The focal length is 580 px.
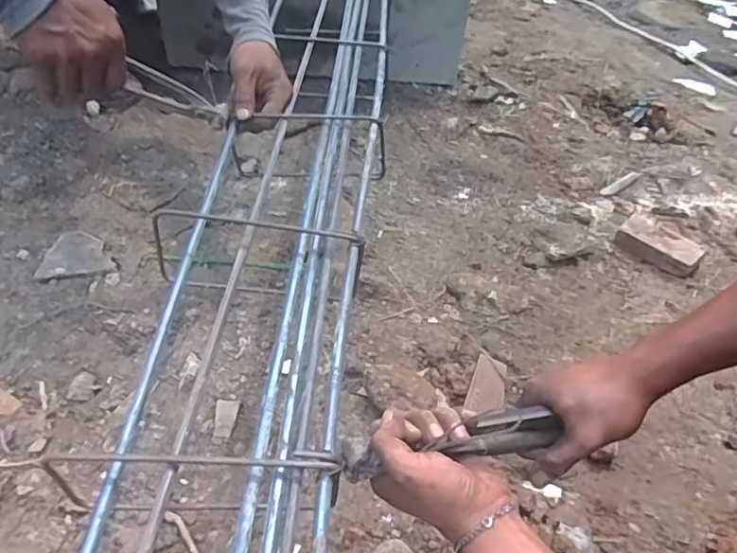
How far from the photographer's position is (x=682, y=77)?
144.9 cm

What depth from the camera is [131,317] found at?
74.1 centimetres

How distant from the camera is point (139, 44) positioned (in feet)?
4.326

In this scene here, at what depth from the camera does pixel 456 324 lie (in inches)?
30.20

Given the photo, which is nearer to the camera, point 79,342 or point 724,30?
point 79,342

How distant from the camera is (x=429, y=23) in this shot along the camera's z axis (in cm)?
114.5

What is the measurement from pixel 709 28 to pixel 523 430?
167.0 centimetres

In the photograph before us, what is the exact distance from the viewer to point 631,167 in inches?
42.10

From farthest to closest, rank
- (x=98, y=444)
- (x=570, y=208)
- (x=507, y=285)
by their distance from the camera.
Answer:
(x=570, y=208) → (x=507, y=285) → (x=98, y=444)

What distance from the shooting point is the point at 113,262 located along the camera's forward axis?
0.805m

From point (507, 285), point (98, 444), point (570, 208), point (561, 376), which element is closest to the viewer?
point (561, 376)

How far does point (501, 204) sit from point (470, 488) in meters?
0.678

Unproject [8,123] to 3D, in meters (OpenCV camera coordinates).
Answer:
(-0.651, -0.276, 1.043)

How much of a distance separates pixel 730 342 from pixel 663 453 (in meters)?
0.316

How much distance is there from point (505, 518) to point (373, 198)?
0.661 metres

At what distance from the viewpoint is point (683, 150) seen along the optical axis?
113.3cm

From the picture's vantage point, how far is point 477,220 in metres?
0.942

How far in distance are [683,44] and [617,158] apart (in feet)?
2.377

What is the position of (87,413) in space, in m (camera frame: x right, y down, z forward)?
(-0.320, 0.156, 0.658)

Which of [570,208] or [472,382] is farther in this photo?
[570,208]

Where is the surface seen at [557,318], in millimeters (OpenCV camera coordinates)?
(262, 58, 798)

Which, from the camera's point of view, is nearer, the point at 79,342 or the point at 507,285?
the point at 79,342

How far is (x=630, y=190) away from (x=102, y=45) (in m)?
0.866
